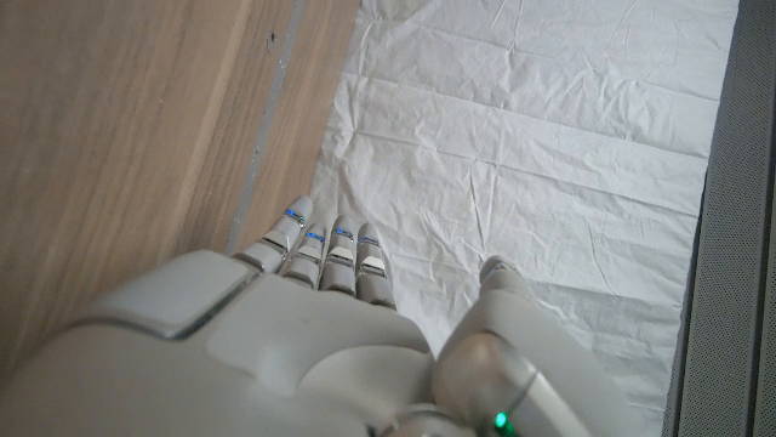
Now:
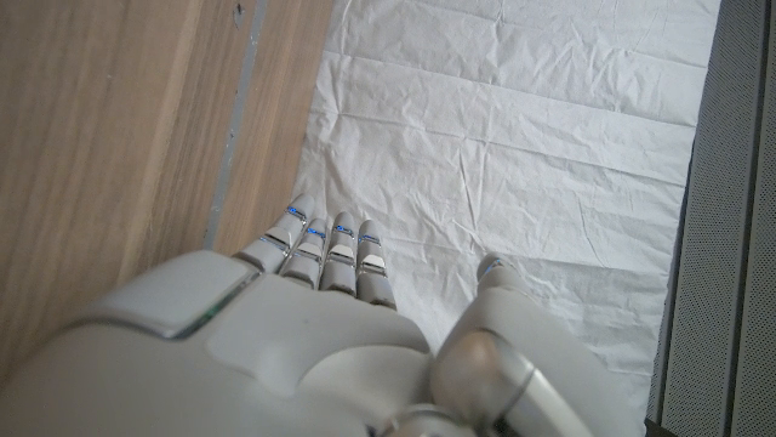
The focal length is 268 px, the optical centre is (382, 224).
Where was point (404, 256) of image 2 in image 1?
[412, 273]
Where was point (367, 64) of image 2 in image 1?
[383, 86]
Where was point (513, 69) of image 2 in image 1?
[525, 96]
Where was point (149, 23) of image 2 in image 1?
[198, 53]
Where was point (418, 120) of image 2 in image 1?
[431, 141]
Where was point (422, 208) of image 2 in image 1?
[432, 226]
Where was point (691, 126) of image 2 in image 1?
[704, 157]
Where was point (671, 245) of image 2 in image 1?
[684, 276]
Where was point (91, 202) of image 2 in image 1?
[135, 213]
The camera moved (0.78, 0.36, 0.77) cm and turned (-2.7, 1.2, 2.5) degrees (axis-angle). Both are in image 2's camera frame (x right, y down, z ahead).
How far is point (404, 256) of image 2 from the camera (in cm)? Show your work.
In image 1: (412, 273)
Lens distortion: small
With the camera's turn undone = (412, 273) rotated by (2.7, -1.2, -2.5) degrees = (408, 259)
Disparity in x = 408 - 404 = 4 px, too small to triangulate
Estimated depth ≈ 50.5 cm
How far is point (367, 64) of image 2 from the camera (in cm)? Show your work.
In image 1: (383, 86)
Lens distortion: small, but non-square pixels can throw off triangulation
Estimated depth ≈ 52.0 cm
